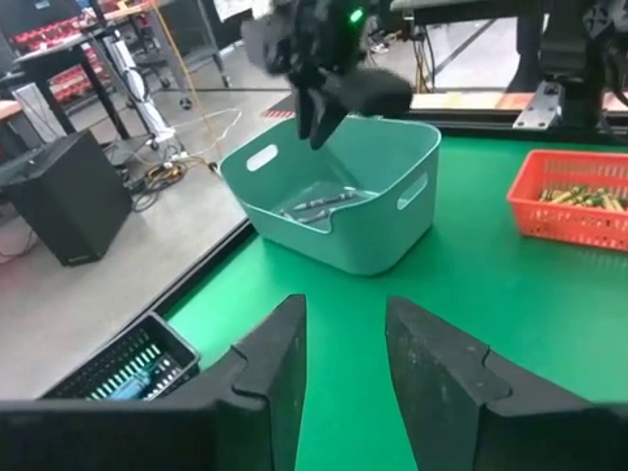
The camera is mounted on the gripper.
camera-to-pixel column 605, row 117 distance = 0.61 m
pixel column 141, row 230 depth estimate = 2.58 m
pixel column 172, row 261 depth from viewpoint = 2.23 m
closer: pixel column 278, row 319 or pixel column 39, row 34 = pixel column 278, row 319
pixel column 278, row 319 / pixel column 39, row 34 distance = 3.38 m
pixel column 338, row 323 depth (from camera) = 0.46 m
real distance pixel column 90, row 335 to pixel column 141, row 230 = 0.82 m
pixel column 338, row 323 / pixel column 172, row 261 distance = 1.93 m
